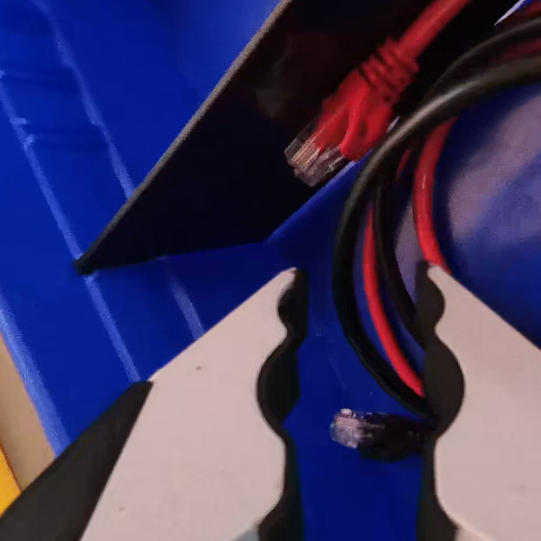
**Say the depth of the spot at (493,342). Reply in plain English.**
The camera is 3.8 inches from the spot at (493,342).

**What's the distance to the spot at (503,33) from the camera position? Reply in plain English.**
The depth is 4.9 inches.

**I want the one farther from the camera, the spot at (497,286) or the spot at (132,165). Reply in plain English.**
That's the spot at (132,165).

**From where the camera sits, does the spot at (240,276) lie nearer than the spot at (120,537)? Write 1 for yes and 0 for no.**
0

